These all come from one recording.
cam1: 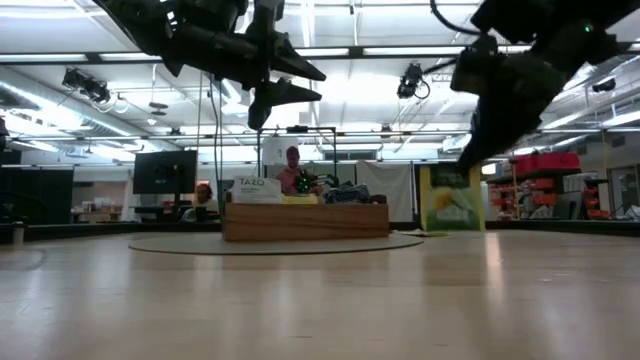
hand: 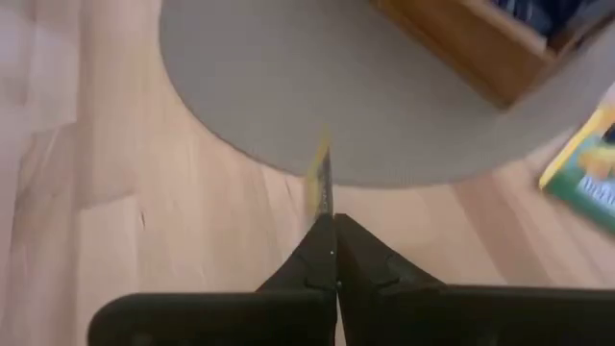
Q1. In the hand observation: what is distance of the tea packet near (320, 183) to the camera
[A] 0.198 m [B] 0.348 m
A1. A

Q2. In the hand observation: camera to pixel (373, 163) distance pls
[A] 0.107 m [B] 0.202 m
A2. B

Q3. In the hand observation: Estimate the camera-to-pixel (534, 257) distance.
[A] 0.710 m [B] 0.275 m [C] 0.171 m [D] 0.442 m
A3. C

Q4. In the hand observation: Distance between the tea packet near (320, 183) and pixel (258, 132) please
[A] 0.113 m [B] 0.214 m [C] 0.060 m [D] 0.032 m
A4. C

